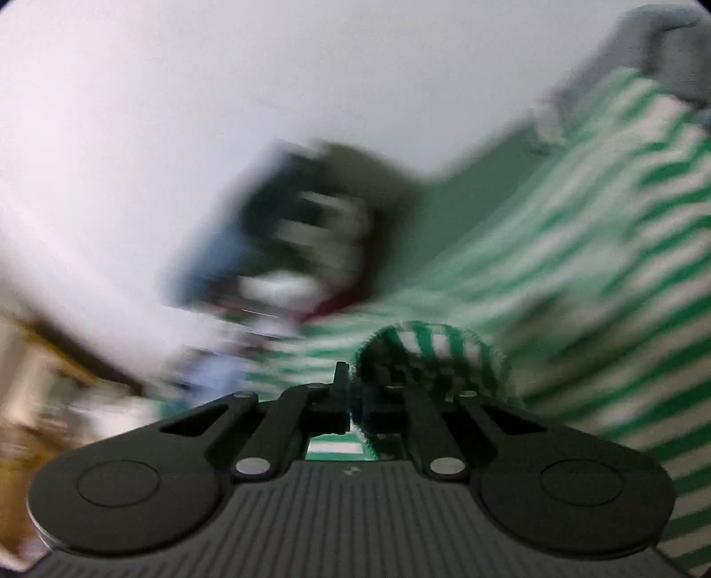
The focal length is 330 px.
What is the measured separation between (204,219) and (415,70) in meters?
0.441

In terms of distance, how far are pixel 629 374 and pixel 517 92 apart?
1.093ft

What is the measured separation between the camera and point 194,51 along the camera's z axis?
316 millimetres

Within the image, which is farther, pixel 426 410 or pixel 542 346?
pixel 542 346

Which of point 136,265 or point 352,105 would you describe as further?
point 136,265

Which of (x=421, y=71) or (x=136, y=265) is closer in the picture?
(x=421, y=71)

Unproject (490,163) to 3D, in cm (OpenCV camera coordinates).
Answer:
(14.9, -13.4, 31.7)

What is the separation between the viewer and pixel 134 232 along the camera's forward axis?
2.019 feet

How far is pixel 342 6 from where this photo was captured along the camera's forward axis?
264 millimetres

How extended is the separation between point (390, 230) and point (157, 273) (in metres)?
0.611

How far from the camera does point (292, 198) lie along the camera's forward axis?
1.214 ft

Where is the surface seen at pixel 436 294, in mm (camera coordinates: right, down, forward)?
(71, 6, 271)

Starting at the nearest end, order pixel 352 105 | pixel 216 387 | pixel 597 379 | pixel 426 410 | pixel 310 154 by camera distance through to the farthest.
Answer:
pixel 426 410 → pixel 597 379 → pixel 352 105 → pixel 310 154 → pixel 216 387

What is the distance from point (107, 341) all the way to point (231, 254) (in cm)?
135.2

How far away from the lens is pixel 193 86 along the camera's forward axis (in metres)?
0.358

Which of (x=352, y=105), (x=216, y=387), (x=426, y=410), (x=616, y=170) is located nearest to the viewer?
(x=426, y=410)

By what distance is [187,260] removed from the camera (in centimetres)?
36.8

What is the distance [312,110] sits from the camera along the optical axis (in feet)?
1.240

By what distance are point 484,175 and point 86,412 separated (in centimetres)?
156.9

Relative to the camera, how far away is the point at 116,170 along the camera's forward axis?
488 mm

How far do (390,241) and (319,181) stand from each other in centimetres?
12.8

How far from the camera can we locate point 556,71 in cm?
26.1

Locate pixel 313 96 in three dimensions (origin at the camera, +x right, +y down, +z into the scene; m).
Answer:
(-0.048, -0.238, 0.362)
